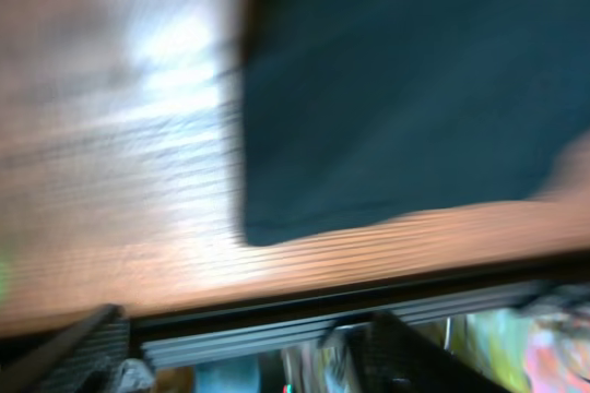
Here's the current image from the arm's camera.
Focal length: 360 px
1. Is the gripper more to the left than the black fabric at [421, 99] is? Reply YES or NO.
YES
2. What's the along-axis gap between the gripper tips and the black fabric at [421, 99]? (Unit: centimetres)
5.0 centimetres.
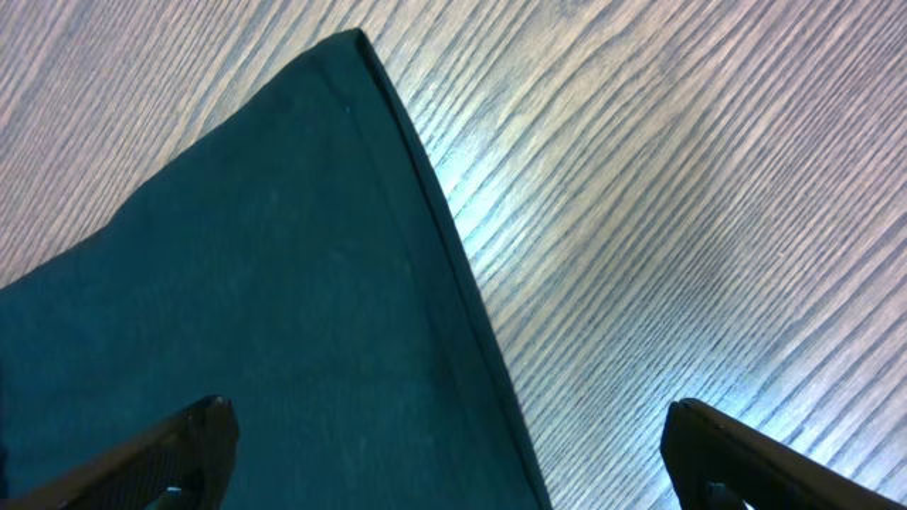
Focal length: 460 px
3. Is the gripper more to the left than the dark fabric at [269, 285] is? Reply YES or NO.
NO
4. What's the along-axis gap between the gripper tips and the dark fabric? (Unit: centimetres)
12.4 centimetres.
